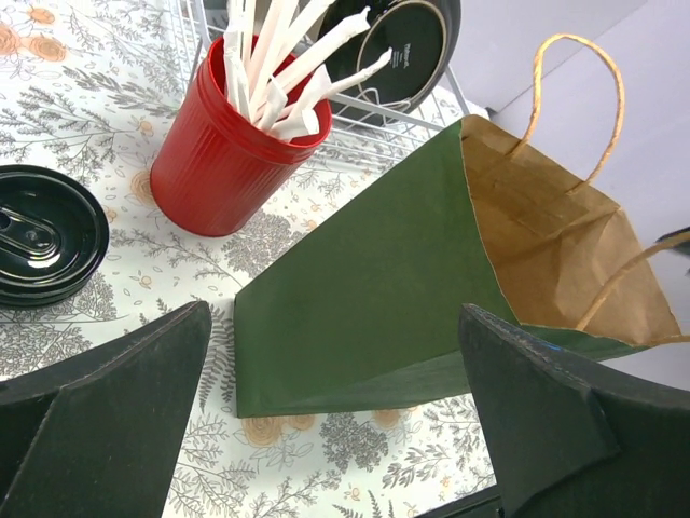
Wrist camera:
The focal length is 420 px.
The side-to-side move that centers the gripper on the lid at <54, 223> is 20cm left.
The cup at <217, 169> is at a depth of 33cm.
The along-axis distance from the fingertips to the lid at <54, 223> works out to 13cm.
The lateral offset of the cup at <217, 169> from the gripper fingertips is 9cm left.
